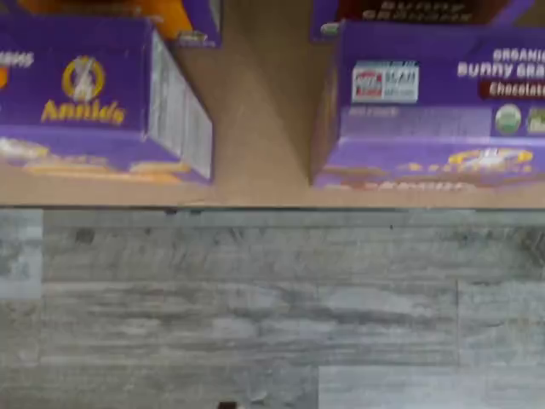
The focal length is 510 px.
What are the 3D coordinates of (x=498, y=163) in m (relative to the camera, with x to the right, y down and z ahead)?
(0.100, -0.023, 0.237)

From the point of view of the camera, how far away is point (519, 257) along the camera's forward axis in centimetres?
46.3

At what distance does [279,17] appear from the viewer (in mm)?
400

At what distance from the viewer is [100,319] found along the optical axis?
462 mm

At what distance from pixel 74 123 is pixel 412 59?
132 millimetres

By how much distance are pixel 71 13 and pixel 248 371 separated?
0.316 metres

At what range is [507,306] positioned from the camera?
1.514 ft

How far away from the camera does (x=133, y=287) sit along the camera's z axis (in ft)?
1.519

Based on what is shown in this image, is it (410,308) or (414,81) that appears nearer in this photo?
(414,81)

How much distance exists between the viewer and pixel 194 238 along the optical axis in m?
0.465

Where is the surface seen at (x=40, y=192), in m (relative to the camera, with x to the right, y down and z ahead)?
(-0.183, -0.017, 0.396)

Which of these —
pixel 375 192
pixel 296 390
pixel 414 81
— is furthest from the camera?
pixel 296 390

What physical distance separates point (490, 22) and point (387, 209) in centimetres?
17.4

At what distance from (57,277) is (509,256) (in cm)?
40.6

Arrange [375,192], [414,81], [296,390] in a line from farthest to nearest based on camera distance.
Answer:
1. [296,390]
2. [375,192]
3. [414,81]

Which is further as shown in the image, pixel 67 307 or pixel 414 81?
pixel 67 307

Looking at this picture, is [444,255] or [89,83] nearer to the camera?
[89,83]

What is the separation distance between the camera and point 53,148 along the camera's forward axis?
23.0cm

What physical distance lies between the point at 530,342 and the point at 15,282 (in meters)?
0.462

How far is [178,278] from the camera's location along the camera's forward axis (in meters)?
0.463

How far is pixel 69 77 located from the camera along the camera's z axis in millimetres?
198

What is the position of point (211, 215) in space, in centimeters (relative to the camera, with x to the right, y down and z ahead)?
(-6.2, 0.1, 46.6)

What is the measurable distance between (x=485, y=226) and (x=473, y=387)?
14.3 centimetres
